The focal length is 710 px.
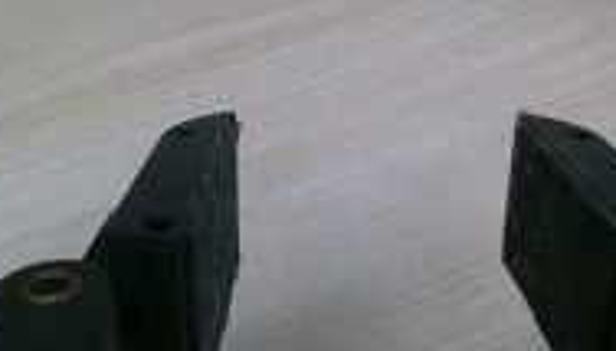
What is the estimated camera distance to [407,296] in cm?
13.3

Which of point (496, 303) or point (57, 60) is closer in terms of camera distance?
point (496, 303)

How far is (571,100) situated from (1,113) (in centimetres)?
12.2

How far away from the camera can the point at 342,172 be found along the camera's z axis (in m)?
0.145

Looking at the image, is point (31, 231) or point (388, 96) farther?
point (388, 96)

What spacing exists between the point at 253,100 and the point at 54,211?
46 millimetres

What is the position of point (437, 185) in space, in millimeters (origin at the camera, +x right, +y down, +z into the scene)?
(27, 2, 145)

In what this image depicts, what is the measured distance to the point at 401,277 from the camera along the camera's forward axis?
0.135 m

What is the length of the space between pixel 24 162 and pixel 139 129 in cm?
2.3

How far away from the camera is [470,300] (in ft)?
0.438

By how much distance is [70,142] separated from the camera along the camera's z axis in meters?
0.145

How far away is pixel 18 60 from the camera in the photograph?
153 millimetres

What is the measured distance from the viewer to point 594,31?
169 mm

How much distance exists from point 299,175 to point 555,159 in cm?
6.1

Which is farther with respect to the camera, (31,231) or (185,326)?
(31,231)

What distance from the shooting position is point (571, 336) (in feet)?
0.295

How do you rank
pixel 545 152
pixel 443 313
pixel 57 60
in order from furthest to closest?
pixel 57 60, pixel 443 313, pixel 545 152

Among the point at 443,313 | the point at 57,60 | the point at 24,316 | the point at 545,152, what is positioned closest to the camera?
the point at 24,316

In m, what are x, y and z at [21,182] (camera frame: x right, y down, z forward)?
(-0.056, 0.001, 0.140)

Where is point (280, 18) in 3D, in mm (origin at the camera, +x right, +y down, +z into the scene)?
(-6, -36, 164)

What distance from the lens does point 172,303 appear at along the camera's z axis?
0.078 m
